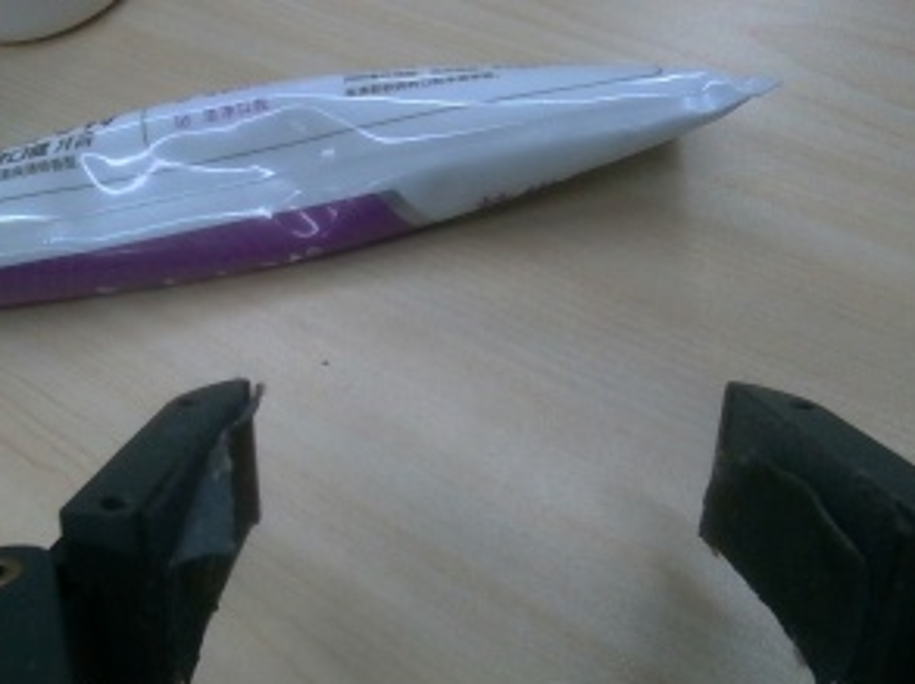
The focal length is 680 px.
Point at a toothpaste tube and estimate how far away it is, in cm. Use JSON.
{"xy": [229, 173], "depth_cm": 14.4}
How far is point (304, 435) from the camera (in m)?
0.14
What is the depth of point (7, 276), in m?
0.14
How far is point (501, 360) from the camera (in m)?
0.14
